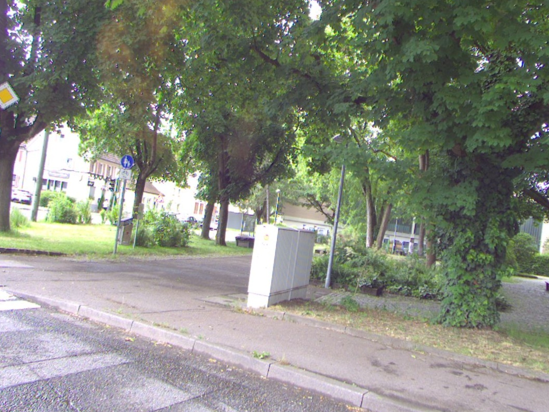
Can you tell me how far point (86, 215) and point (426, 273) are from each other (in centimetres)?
2256

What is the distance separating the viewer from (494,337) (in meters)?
7.94

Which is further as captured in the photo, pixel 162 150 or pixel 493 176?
pixel 162 150

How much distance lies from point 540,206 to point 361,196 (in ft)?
49.2

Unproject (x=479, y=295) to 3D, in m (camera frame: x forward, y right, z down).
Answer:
(8.31, 3.38, 1.42)

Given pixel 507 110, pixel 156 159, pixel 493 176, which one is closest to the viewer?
pixel 507 110

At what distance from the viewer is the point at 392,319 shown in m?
8.67

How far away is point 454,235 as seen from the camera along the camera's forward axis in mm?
8566

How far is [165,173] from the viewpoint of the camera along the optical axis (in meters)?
31.9

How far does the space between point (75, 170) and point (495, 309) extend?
58005mm

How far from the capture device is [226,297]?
9.73 metres

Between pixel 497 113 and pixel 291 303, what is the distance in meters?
4.65

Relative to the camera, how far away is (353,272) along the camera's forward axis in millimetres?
14728

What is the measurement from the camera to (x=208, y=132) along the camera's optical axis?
71.3 feet

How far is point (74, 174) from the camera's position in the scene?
59.7m

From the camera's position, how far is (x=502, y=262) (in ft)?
27.6

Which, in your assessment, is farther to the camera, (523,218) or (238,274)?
(238,274)

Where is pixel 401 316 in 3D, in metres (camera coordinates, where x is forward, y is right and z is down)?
(9.46, 2.37, 1.98)

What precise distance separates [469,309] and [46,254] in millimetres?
10298

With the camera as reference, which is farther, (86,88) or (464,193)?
(86,88)

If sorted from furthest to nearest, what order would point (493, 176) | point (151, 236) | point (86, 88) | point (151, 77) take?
point (151, 236) → point (86, 88) → point (151, 77) → point (493, 176)

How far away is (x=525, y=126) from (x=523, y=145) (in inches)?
12.5

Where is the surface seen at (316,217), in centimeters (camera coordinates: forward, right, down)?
(7182, 588, 164)
